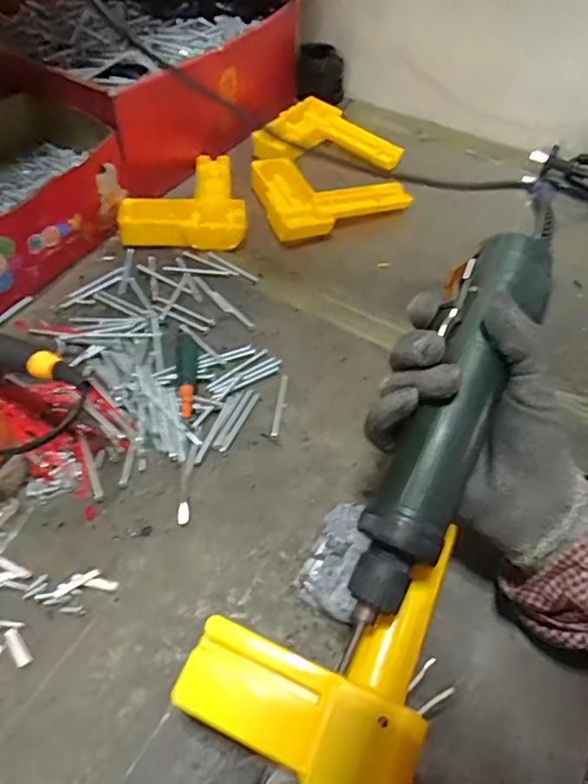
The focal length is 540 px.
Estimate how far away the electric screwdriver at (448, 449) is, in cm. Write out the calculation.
Edges: (526, 235), (359, 616)
Actual size parallel to the image plane ~ 21.4 cm
Size in the image = sqrt((526 - 359)**2 + (616 - 235)**2) = 416 px
Depth = focal length * actual size / size in the image = 540 * 21.4 / 416 = 27.8 cm
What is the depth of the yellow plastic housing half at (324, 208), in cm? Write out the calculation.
Edges: (262, 208), (411, 196)
Actual size parallel to the image plane ~ 15.4 cm
Size in the image = sqrt((411 - 262)**2 + (208 - 196)**2) = 149 px
Depth = focal length * actual size / size in the image = 540 * 15.4 / 149 = 55.8 cm
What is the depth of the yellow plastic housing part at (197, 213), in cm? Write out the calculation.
Edges: (117, 214), (247, 214)
Actual size parallel to the image plane ~ 13.1 cm
Size in the image = 247 - 117 = 130 px
Depth = focal length * actual size / size in the image = 540 * 13.1 / 130 = 54.4 cm
